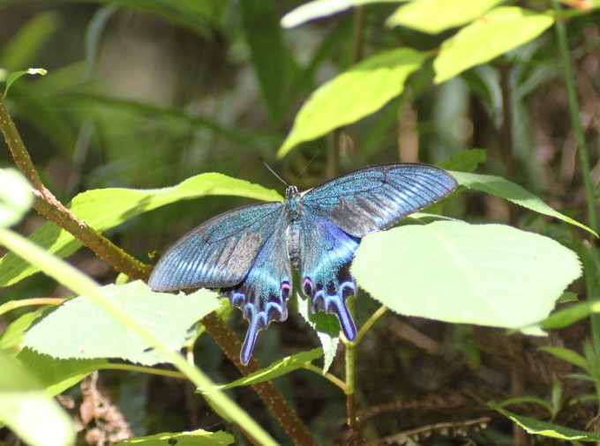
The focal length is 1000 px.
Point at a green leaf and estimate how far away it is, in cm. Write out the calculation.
Location: (466, 272)
Edge pixels: (353, 265), (573, 279)
Apparent size = sqrt((573 - 353)**2 + (279 - 265)**2) = 220 px
Real size ~ 7.2 cm
Distance from the camera = focal length * real size / apparent size = 1000 * 7.2 / 220 = 32.7 cm
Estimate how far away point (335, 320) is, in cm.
37.1
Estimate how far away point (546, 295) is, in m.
0.31
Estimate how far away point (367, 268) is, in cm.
33.4
